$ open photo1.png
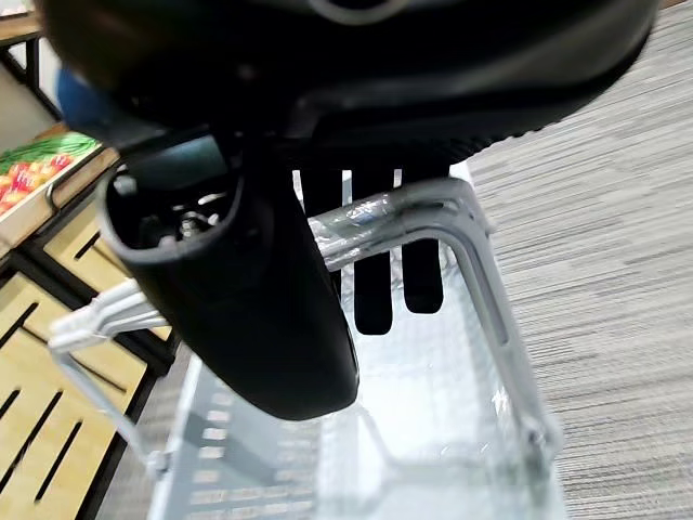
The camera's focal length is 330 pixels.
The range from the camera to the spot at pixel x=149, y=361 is 1.09 m.
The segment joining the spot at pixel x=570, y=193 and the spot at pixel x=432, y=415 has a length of 1.04 m.
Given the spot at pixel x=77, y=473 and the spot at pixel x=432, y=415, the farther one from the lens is the spot at pixel x=77, y=473.
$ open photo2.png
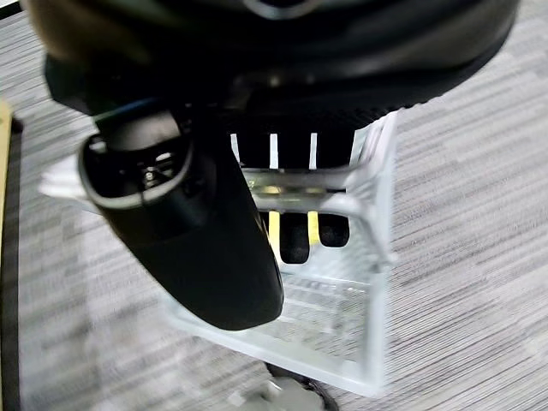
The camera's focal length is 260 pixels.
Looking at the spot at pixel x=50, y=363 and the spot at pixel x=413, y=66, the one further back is the spot at pixel x=50, y=363.
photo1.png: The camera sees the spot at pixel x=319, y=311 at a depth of 0.08 m.
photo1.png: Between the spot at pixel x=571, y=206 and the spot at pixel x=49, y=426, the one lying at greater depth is the spot at pixel x=571, y=206.
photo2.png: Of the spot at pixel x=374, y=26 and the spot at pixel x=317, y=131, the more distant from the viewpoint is the spot at pixel x=317, y=131.
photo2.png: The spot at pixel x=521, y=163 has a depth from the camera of 0.67 m.
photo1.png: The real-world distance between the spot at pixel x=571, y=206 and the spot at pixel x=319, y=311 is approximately 1.20 m.
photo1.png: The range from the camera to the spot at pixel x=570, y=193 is 1.06 m.
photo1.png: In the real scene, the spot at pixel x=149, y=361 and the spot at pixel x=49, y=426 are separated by 0.31 m, point to point.
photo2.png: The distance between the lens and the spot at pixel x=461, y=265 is 0.59 m.
